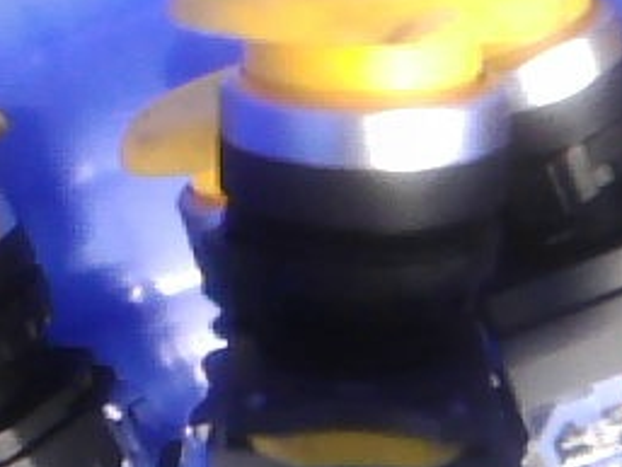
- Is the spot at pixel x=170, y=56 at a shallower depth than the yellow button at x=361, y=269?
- No.
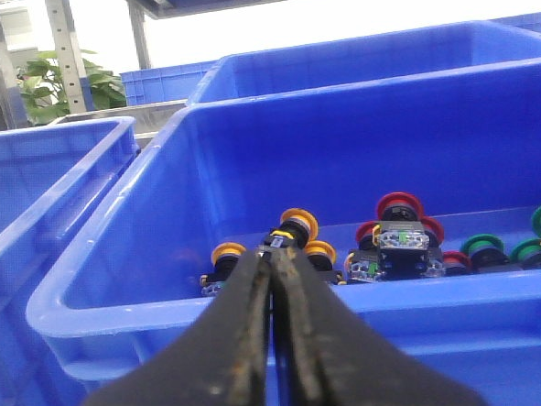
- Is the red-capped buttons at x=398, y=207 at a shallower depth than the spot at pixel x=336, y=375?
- No.
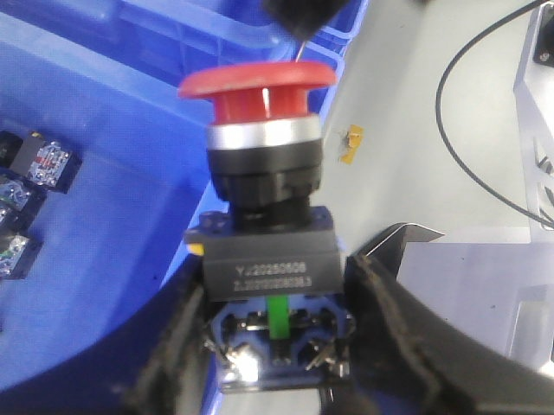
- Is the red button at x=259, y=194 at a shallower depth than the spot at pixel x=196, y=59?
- Yes.
